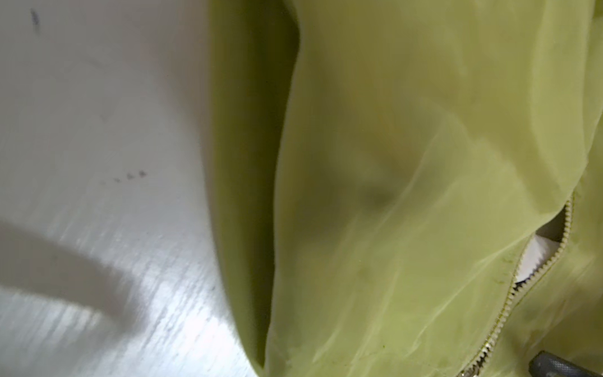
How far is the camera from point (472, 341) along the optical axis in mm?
208

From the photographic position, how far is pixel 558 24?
0.136 meters

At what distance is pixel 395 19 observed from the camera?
94 mm

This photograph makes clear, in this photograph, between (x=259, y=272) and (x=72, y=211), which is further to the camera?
(x=259, y=272)

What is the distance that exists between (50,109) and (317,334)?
3.30 inches

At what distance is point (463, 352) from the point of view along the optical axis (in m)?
0.208

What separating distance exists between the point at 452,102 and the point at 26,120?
107 millimetres

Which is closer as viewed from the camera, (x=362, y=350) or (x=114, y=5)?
(x=114, y=5)

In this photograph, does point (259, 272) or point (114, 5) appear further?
point (259, 272)

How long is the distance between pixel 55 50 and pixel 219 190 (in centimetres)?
4.7

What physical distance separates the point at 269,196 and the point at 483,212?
8.5 centimetres

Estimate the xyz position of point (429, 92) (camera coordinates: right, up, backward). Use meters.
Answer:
(0.038, 0.026, -0.106)

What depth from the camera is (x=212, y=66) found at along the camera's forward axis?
0.109 metres

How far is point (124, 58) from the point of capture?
0.333ft

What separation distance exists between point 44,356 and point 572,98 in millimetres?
207

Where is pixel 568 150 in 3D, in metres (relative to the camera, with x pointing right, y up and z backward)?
(0.129, 0.018, -0.161)

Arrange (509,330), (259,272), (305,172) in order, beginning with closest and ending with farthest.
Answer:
(305,172)
(259,272)
(509,330)

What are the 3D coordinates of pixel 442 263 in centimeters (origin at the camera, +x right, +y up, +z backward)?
(6.0, -3.0, -15.0)

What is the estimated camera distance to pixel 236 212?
0.396ft

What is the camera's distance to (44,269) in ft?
0.344

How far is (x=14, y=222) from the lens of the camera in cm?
10.0

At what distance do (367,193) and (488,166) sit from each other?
0.183ft

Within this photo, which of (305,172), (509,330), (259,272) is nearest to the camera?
(305,172)
